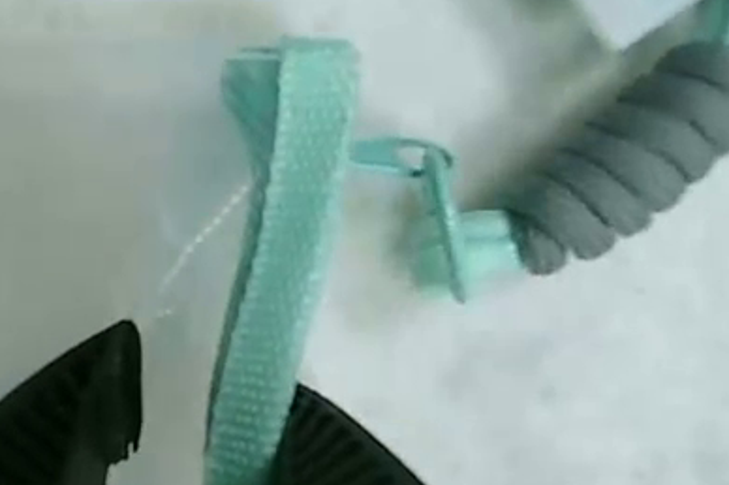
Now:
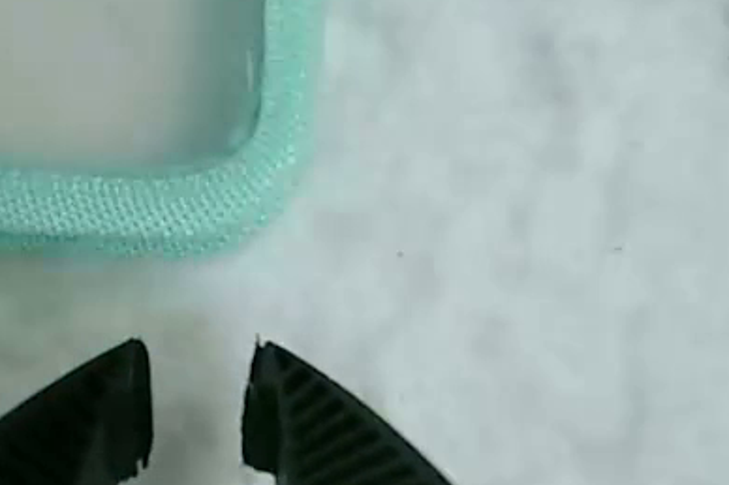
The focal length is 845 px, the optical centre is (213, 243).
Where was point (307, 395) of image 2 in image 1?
on the gripper
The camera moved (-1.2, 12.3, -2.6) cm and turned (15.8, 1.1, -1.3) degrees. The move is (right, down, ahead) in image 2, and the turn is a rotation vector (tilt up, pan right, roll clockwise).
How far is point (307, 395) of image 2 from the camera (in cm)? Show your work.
In image 1: it moves with the camera, so can't triangulate
Estimated depth ≈ 12.6 cm
